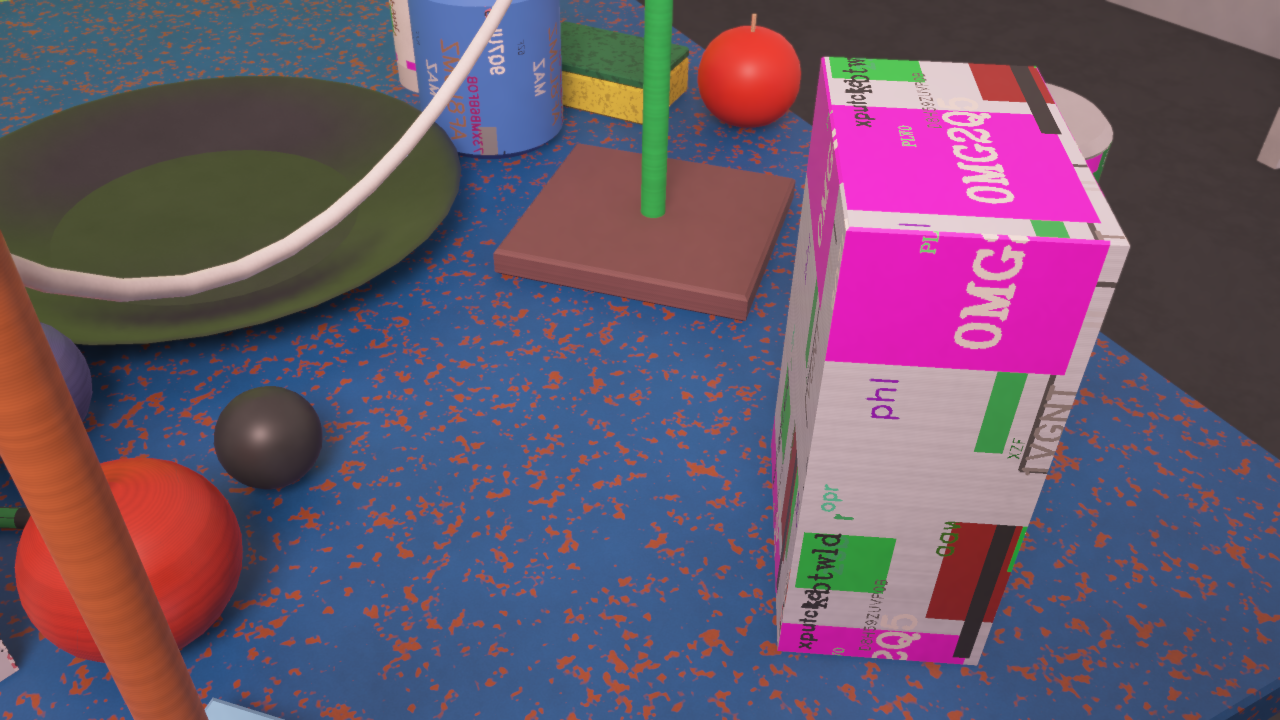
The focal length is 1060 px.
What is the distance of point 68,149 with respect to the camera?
23.48 inches

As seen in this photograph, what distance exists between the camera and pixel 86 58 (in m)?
0.73

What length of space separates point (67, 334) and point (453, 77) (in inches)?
10.18

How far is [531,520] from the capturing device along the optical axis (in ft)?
1.33

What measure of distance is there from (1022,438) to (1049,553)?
0.13m

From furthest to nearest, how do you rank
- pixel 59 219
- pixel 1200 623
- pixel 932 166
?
pixel 59 219
pixel 1200 623
pixel 932 166

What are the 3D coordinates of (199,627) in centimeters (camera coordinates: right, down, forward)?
(-14.1, 8.6, 34.0)

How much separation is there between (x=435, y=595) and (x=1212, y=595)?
280mm

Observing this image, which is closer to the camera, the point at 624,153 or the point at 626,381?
the point at 626,381

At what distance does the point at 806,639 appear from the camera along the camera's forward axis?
35.6 cm

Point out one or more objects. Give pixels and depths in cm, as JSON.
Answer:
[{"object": "plate", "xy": [216, 198], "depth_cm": 57.9}]

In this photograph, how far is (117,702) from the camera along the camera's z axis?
0.34m

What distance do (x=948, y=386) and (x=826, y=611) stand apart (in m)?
0.10

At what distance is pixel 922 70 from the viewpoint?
327 mm

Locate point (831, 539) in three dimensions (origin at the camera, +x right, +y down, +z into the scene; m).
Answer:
(0.059, 0.055, 0.324)

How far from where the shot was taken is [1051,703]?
34.7 cm

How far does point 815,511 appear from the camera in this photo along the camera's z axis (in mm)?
317

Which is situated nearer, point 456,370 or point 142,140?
point 456,370
